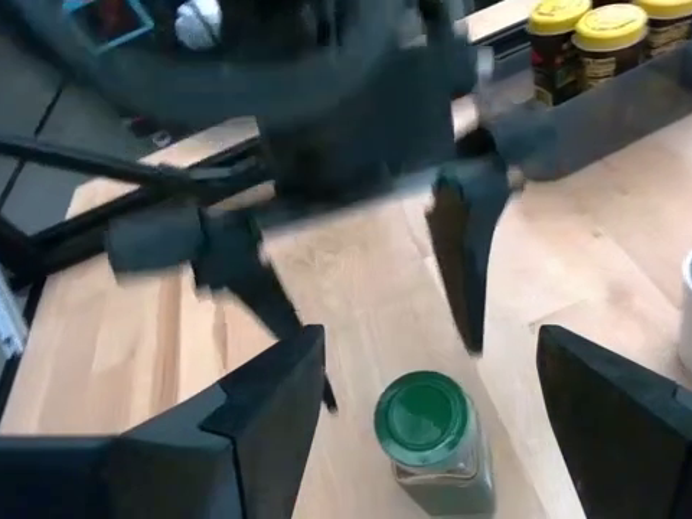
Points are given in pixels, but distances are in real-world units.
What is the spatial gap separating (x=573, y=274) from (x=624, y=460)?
0.996 ft

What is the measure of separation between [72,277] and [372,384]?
1.380ft

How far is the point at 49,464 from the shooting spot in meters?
0.038

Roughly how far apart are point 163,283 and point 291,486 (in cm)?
46.6

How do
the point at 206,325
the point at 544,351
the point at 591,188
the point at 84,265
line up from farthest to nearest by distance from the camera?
1. the point at 84,265
2. the point at 206,325
3. the point at 591,188
4. the point at 544,351

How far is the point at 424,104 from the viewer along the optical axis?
14.3 cm

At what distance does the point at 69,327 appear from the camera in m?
0.519

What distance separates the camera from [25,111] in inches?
132.54

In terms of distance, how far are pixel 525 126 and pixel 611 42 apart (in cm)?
22.2

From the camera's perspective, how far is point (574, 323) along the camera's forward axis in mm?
317

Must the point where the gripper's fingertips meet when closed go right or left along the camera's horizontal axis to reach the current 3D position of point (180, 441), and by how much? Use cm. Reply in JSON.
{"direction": "left", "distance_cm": 4.0}

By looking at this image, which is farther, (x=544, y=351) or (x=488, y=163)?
(x=488, y=163)

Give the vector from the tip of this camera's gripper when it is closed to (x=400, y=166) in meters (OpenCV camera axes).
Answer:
(0.002, -0.056, 0.080)

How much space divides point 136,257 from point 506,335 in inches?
10.11

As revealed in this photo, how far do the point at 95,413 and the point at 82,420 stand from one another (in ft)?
0.039

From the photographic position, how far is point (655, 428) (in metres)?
0.062

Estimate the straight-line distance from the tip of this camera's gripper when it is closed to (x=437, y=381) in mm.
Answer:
117

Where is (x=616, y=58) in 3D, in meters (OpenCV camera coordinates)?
(0.209, -0.156, 0.342)

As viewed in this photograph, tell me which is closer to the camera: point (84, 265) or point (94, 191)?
point (84, 265)

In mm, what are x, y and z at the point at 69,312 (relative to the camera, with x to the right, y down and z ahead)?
(-300, 58, 538)

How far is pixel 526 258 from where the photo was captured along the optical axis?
1.202ft

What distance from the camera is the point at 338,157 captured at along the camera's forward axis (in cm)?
17.0

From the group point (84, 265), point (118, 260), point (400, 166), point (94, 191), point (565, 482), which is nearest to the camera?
point (118, 260)

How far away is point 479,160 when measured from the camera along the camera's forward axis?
193mm

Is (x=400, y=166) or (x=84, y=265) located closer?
(x=400, y=166)

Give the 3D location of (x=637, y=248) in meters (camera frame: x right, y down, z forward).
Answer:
(0.222, -0.008, 0.335)

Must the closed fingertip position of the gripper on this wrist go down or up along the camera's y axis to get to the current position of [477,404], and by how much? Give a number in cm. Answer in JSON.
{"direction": "down", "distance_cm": 7.9}
